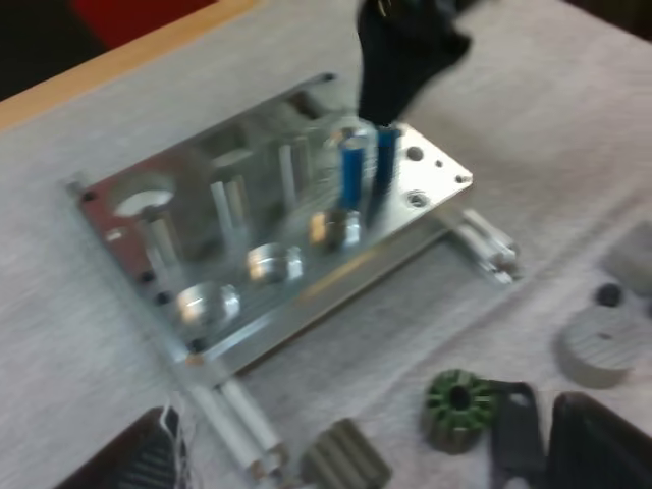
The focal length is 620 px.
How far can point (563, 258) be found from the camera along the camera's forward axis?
470mm

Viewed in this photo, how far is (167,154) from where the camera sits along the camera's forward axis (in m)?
0.474

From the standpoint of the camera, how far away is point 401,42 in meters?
0.295

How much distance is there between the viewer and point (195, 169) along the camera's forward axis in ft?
1.518

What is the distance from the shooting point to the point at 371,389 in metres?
0.407

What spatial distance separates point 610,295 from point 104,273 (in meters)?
0.372

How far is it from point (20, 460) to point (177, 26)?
485 mm

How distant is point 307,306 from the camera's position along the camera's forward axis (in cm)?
40.3

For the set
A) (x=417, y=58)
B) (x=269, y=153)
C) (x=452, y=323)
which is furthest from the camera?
(x=269, y=153)

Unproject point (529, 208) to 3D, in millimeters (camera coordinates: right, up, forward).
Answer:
(153, 38, 502)

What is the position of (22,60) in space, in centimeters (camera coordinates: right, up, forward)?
(-45.3, 28.0, 89.6)

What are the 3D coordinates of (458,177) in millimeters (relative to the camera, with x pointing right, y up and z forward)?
(87, 57, 449)

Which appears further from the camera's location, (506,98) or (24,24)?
(24,24)

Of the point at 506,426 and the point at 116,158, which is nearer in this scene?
the point at 506,426

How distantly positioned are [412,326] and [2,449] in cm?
27.5

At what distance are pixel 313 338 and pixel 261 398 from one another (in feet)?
0.181

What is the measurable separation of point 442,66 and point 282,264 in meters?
0.169

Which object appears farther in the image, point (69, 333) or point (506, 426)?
point (69, 333)

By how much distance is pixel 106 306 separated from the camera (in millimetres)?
457

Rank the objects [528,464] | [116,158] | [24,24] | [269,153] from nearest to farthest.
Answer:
[528,464]
[269,153]
[116,158]
[24,24]

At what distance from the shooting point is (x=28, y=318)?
0.452m

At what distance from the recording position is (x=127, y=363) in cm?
42.6

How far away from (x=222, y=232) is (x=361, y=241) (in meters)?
0.095
